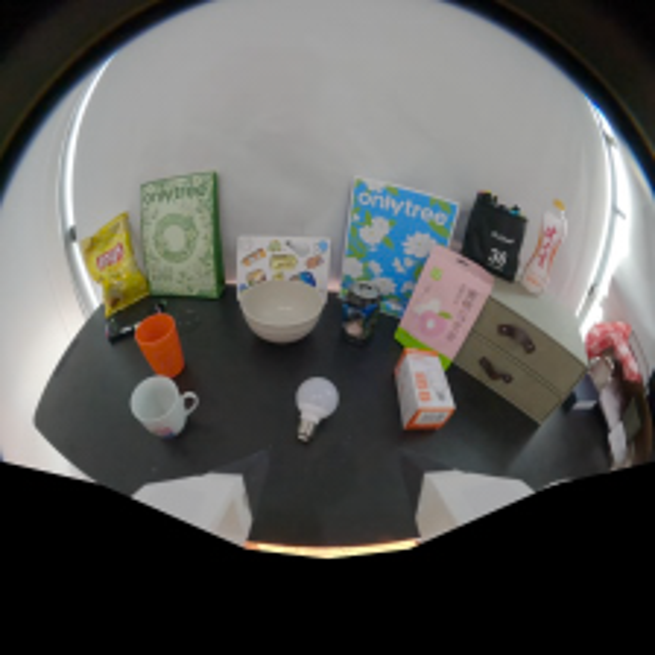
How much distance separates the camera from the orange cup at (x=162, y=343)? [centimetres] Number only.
32.2

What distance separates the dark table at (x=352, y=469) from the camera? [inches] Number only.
11.7

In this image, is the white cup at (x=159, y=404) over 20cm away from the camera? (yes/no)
Yes

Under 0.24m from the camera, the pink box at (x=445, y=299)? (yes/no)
No

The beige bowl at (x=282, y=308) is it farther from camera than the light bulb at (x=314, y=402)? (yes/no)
Yes

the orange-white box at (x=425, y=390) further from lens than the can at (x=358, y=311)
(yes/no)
No

